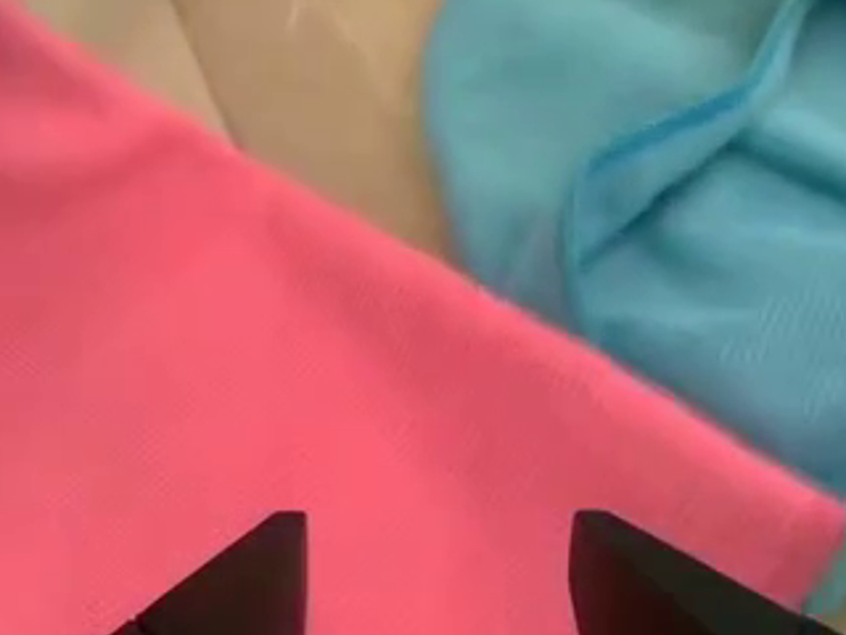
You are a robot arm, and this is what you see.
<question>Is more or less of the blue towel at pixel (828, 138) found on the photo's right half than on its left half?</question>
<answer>more</answer>
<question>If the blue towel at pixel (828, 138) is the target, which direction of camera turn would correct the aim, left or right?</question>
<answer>right</answer>
